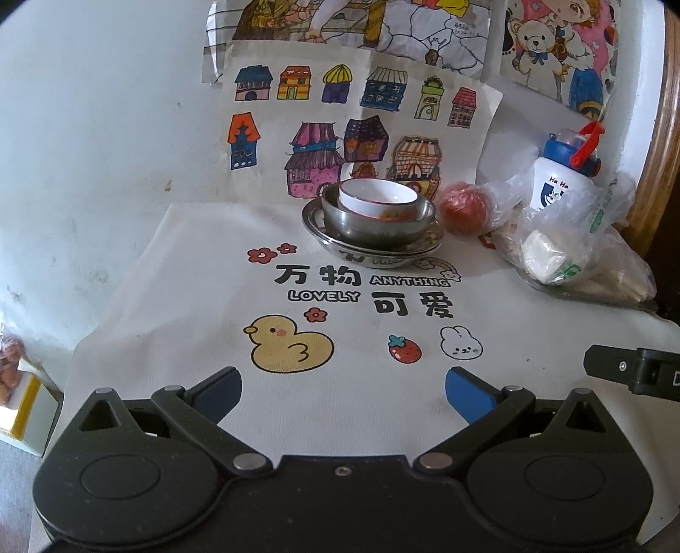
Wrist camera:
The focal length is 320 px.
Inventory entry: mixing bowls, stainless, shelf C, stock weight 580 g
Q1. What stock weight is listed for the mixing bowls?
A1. 580 g

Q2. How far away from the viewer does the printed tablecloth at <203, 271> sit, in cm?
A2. About 29.7 cm from the camera.

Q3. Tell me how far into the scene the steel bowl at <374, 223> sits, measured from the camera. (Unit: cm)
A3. Looks like 30.0 cm.

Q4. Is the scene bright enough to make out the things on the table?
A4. Yes, the light is soft and a little dim, but the things on the table are clear to see.

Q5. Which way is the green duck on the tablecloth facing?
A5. The duck printed on the tablecloth is yellow, not green, and it faces left.

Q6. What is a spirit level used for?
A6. A spirit level is used to check whether a surface is truly horizontal or vertical.

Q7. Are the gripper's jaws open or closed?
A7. Open, with the jaws apart

